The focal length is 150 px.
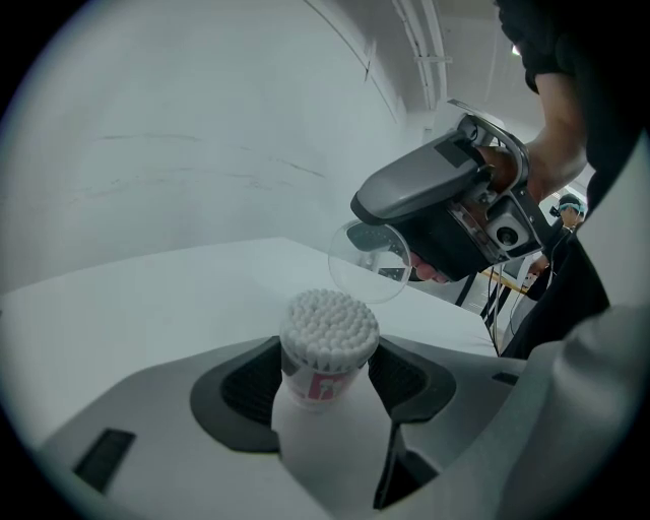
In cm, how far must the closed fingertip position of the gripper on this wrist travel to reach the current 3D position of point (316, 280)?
18.7

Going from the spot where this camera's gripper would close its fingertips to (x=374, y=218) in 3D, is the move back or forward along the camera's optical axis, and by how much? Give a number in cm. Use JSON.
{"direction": "back", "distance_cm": 3.5}

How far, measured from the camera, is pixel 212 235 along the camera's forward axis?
1.634ft

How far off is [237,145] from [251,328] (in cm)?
62.3

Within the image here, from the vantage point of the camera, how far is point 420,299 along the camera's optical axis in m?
0.271

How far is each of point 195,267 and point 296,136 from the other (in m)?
0.719

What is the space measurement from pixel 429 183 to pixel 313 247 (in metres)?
0.955

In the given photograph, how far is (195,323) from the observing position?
140 millimetres

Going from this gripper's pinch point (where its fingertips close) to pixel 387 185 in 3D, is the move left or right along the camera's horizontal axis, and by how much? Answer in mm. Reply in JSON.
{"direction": "right", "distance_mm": 25}

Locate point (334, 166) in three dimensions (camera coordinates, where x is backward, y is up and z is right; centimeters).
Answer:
(-88.7, 60.8, 6.7)

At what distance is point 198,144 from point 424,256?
0.658m

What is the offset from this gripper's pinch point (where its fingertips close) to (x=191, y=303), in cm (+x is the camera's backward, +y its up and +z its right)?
(-5.5, -0.3, -18.6)

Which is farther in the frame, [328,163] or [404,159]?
[328,163]

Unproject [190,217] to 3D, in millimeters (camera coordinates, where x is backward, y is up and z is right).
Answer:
(-414, 147, -453)

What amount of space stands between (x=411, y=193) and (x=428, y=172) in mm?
16

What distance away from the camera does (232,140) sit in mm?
420

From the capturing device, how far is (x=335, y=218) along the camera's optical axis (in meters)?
1.093

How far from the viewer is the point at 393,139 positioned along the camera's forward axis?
1377mm

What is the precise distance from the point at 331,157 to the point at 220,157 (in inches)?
25.46

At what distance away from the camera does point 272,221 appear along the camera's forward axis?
2.282 feet

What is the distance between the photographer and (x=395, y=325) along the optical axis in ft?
0.655

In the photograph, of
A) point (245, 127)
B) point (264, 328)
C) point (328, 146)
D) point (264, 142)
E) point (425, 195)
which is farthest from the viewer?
point (328, 146)

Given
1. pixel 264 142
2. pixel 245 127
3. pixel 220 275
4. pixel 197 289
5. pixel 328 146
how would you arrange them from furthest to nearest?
pixel 328 146
pixel 264 142
pixel 245 127
pixel 220 275
pixel 197 289

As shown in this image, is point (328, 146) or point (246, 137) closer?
point (246, 137)

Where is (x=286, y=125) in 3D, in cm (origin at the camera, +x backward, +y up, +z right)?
(-54.9, 61.3, -16.8)

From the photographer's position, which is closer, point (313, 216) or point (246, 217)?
point (246, 217)

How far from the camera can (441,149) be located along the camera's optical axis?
0.064m
